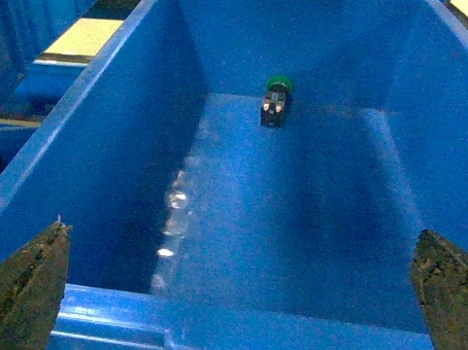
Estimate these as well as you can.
### In order to align with the large blue bin at (297, 343), should the arm translate left or right?
Right

### State the up/down offset of the large blue bin at (297, 343) from the gripper's pointing line in the end effector's frame.
78 millimetres down

### Still short of the large blue bin at (297, 343) after the jaws advance 10 millimetres straight ahead?
Yes

